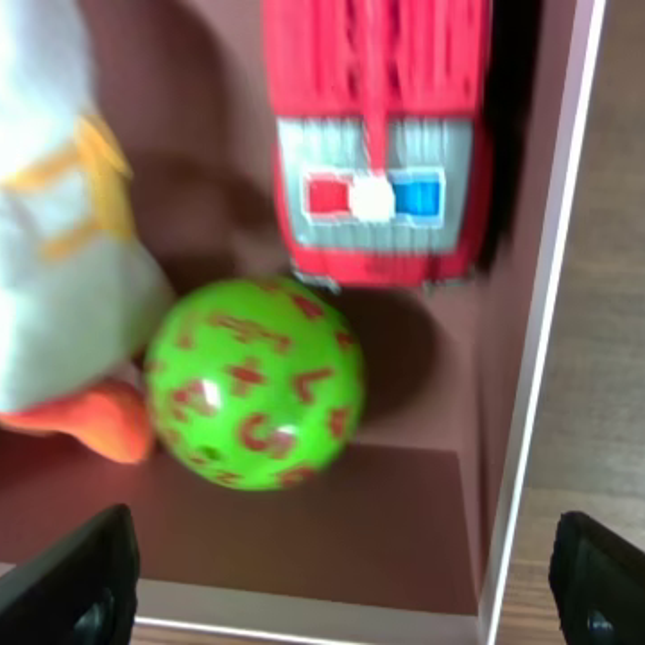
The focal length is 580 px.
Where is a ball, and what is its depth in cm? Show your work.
Location: (255, 361)
Opposite edges: (150, 389), (363, 379)
Size in pixels = √((363 - 150)² + (389 - 379)²) = 213 px
True size ≈ 5.8 cm
Distance = focal length · true size / size in pixels = 580 · 5.8 / 213 = 15.8 cm
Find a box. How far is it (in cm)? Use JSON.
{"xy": [357, 558], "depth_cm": 16.6}
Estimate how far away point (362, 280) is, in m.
0.14
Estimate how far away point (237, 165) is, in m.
0.19
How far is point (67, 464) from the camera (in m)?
0.20
